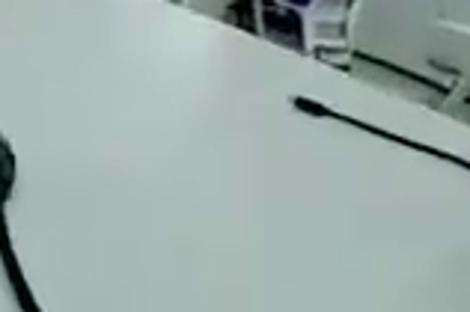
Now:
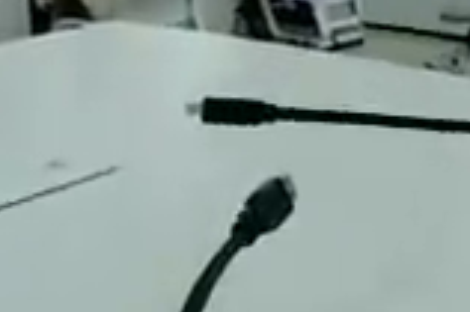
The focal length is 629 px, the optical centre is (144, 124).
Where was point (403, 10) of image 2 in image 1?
[392, 46]
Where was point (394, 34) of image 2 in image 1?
[378, 68]
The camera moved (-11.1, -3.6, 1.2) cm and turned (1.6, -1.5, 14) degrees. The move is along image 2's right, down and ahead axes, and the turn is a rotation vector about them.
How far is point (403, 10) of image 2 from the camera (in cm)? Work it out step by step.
Same point in image 1: (392, 46)
Lens distortion: too large to triangulate
Depth: about 493.7 cm
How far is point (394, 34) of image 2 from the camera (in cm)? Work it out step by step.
Same point in image 1: (378, 68)
Lens distortion: too large to triangulate
Depth: about 484.9 cm
